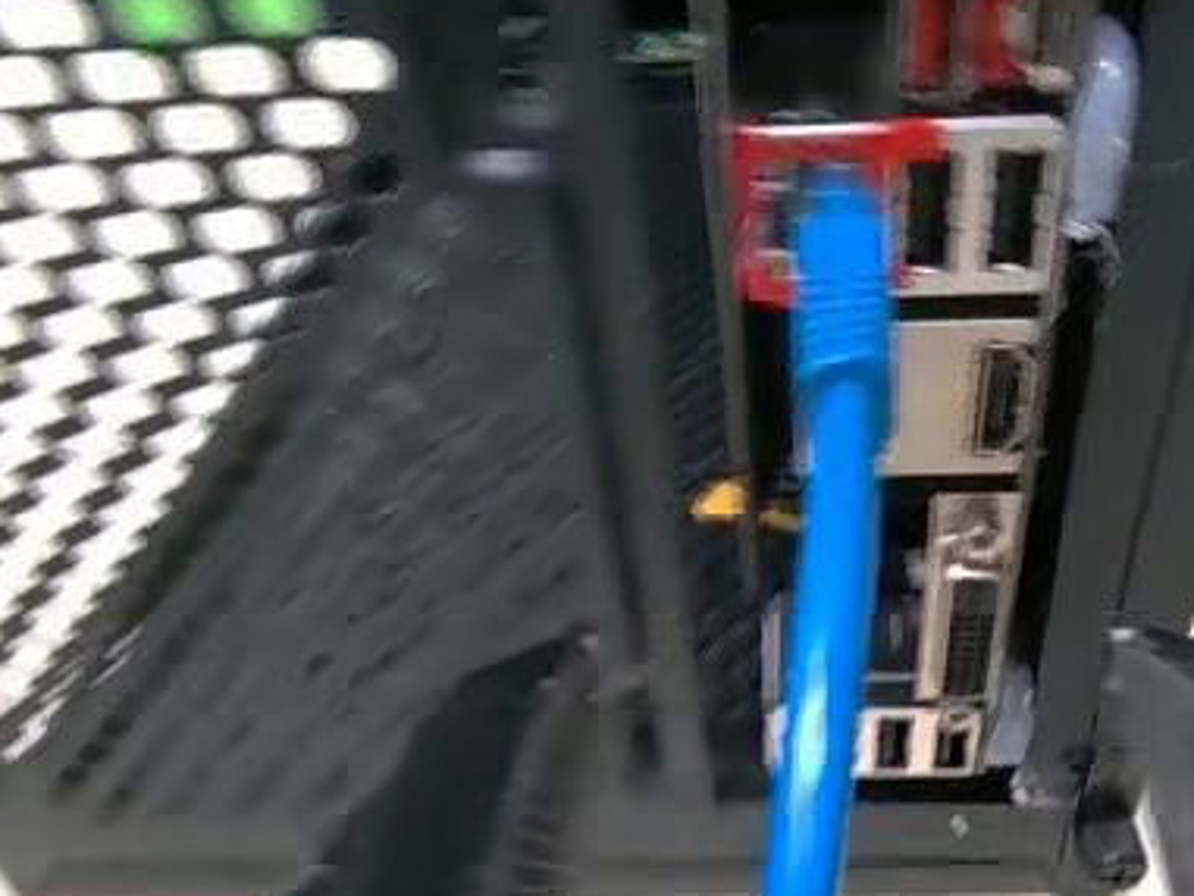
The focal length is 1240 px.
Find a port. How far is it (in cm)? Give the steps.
Pixel: (1016, 170)
Endpoints: (1010, 266), (1021, 150)
Apparent size = sqrt((1021 - 1010)**2 + (266 - 150)**2) = 117 px
Actual size ~ 1.3 cm
Depth = focal length * actual size / apparent size = 1240 * 1.3 / 117 = 13.8 cm
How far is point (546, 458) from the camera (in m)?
0.156
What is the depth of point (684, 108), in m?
0.126
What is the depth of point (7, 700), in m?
0.187
